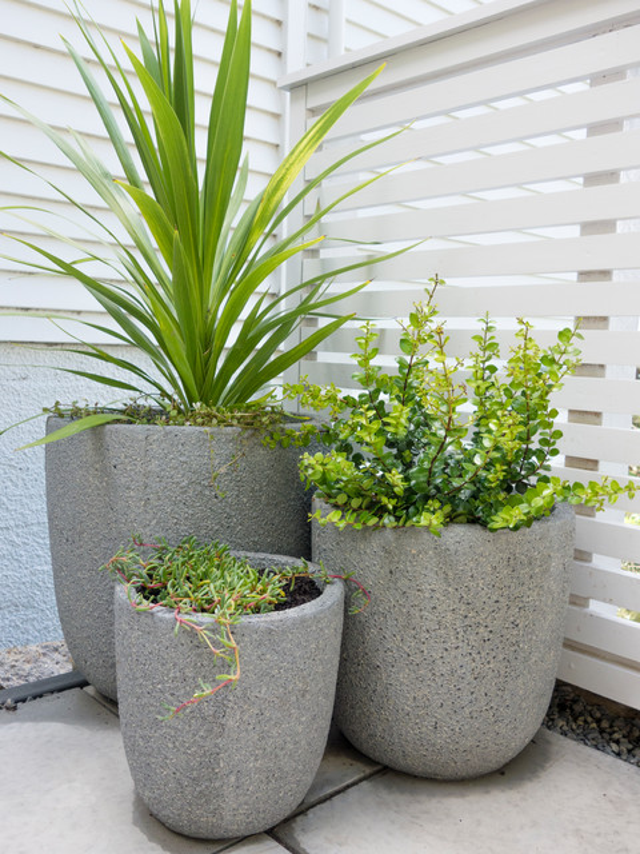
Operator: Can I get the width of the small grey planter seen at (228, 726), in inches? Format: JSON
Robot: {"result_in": 12.3}
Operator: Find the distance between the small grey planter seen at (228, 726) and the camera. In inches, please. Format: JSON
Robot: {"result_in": 59.6}
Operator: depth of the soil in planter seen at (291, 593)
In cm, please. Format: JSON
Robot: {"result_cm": 167.8}
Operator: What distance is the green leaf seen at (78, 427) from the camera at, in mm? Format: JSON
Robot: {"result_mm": 1714}
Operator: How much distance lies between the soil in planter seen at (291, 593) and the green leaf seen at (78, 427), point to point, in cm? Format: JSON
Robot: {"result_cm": 39.2}
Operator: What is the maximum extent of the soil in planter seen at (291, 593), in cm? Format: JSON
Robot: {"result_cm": 26.5}
